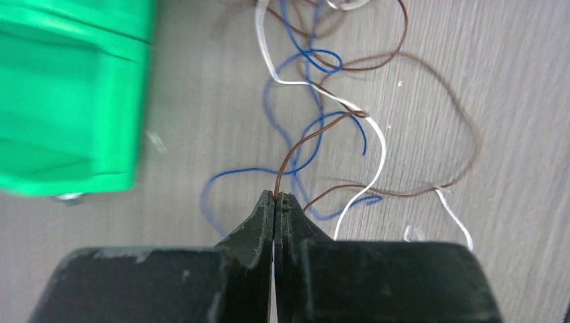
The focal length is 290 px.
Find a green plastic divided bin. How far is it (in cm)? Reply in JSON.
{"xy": [74, 65], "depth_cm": 25.8}
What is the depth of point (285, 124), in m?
0.247
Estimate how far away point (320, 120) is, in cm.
24.3
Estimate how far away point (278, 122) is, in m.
0.248
